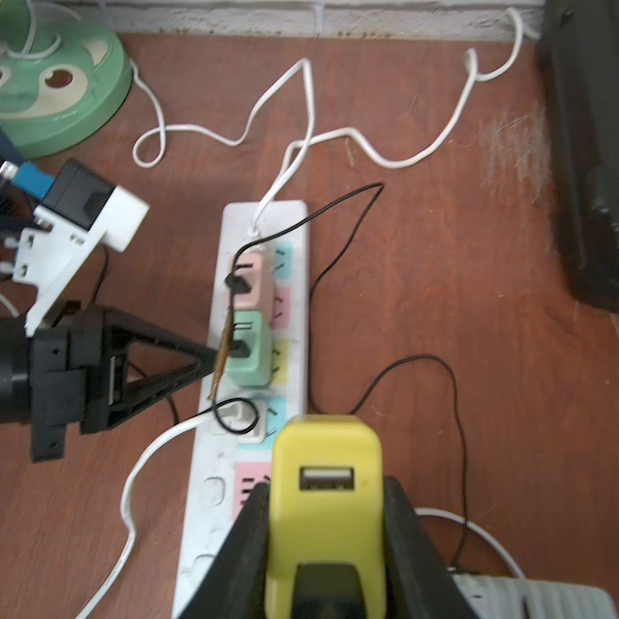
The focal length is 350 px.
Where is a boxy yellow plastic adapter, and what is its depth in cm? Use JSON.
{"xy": [325, 566], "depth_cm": 7.1}
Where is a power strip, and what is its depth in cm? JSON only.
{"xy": [229, 465], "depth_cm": 24.0}
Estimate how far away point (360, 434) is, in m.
0.081
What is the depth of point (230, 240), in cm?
31.6
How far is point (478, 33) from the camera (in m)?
0.443
